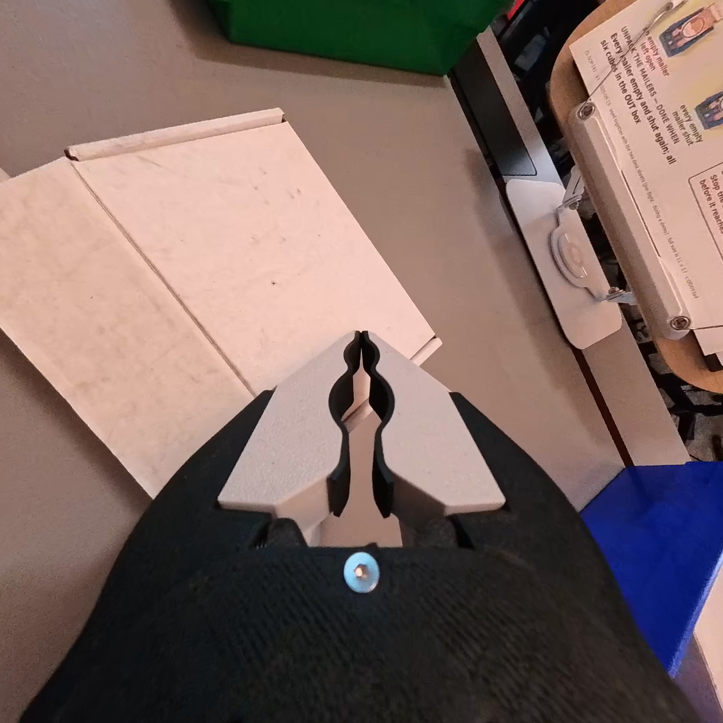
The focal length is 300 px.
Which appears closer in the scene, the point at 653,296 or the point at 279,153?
the point at 279,153

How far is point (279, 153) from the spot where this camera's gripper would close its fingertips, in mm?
104

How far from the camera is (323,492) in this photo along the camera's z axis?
70 millimetres

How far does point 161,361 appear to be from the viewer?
4.57 inches

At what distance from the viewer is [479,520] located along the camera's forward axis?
0.061m

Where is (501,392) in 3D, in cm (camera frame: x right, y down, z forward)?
(12.9, 2.9, 28.0)

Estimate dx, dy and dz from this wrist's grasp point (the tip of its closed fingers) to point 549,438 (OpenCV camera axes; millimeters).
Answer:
(184, 90, 144)

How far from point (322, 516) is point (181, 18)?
330 millimetres

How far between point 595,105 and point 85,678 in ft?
1.300

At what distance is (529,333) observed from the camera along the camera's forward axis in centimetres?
32.3

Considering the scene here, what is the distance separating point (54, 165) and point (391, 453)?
158mm

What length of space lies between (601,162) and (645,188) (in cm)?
4.2

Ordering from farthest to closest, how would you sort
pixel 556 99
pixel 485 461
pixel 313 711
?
1. pixel 556 99
2. pixel 485 461
3. pixel 313 711

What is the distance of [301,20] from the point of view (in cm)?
23.2

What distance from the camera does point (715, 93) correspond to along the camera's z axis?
224mm

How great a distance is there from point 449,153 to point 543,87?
2.238 metres

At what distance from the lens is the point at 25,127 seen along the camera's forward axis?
0.154 m

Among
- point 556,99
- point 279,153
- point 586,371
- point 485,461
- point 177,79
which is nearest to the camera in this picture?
point 485,461

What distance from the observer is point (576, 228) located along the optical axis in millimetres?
428

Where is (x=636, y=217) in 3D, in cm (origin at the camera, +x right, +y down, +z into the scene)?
(22.1, -11.6, 24.4)

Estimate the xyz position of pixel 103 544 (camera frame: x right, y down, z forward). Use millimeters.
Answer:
(-112, 80, 132)

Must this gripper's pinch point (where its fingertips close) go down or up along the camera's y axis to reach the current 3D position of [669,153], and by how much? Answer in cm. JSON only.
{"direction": "up", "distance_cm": 15.0}

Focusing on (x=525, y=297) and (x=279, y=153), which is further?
(x=525, y=297)

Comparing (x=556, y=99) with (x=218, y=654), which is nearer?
(x=218, y=654)

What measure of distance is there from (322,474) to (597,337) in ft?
1.465

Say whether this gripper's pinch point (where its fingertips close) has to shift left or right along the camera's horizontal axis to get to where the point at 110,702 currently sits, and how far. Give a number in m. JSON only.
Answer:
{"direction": "left", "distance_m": 0.031}

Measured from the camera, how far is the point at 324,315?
14.9 cm
